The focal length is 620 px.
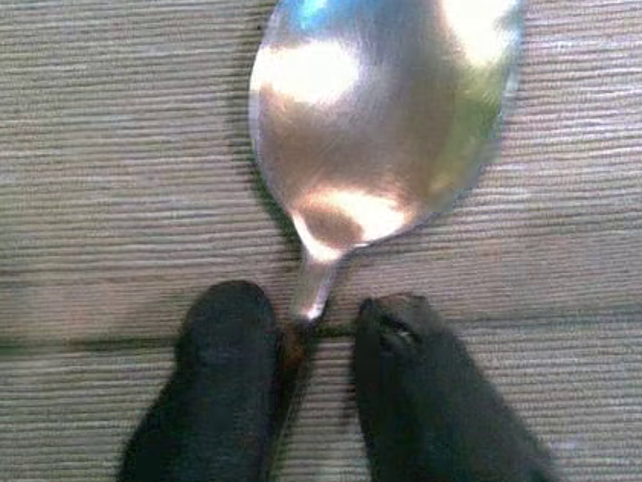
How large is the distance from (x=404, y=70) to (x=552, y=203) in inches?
1.27

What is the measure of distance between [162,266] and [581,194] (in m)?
0.069

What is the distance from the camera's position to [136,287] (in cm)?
10.1

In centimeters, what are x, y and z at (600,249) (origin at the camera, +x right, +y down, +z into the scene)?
(4.4, 0.1, 10.4)

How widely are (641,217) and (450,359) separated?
1.87 inches

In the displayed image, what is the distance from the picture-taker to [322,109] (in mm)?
99

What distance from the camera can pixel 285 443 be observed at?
0.326 ft

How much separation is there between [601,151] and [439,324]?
42 millimetres

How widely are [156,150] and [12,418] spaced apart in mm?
51

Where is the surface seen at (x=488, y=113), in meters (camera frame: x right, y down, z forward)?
(0.026, -0.020, 0.101)

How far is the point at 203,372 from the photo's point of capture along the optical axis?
7.2cm

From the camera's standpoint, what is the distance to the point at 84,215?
0.334 feet

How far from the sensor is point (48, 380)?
0.099 metres

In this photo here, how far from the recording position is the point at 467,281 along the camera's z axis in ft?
0.338

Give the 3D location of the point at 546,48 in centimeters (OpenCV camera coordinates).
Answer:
(3.6, -3.1, 10.6)

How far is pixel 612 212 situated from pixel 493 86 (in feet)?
0.092

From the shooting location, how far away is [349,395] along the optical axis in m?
0.102

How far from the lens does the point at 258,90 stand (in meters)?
0.102
